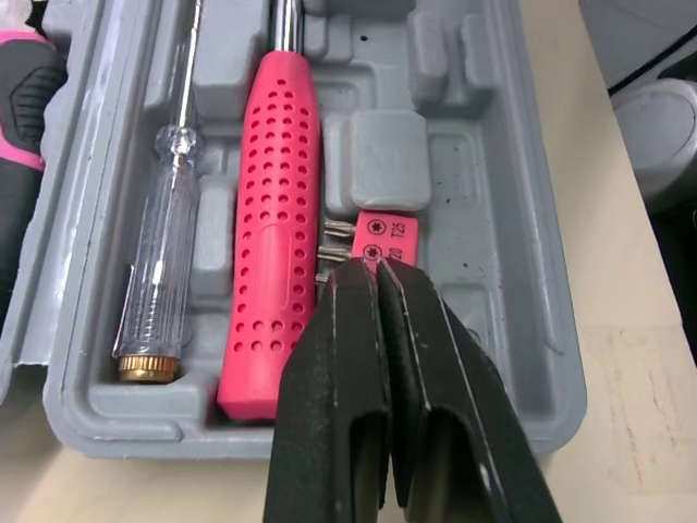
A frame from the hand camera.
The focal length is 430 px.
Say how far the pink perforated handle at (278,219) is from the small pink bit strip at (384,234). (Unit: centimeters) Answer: 2.9 cm
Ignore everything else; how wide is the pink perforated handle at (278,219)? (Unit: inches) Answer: 0.8 in
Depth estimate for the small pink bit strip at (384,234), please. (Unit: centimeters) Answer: 11.5 cm
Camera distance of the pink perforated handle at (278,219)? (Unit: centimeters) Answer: 11.1 cm
